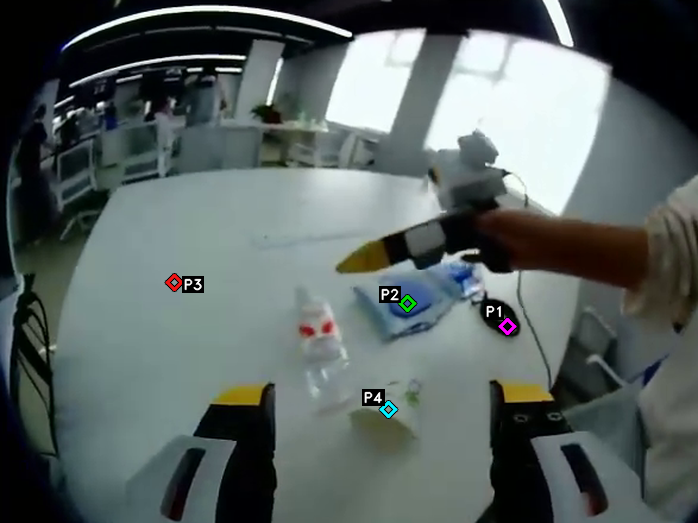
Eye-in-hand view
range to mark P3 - 14.1 inches
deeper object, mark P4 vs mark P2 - mark P2
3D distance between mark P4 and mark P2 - 9.7 inches
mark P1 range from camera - 17.2 inches
